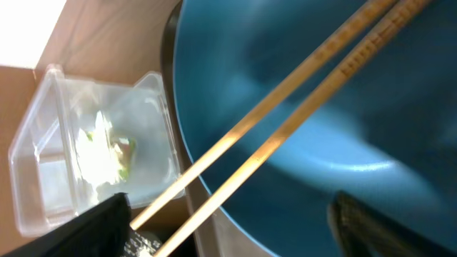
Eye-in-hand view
Question: If x were measured leftward from the right edge, which of the wooden chopstick at (370, 10) and the image centre would have the higher x, the centre or the object?
Answer: the centre

Question: Measuring x from the photo's centre, increasing to the right, is the large dark-blue round plate at (372, 148)'s horizontal error negative or positive?
Answer: positive

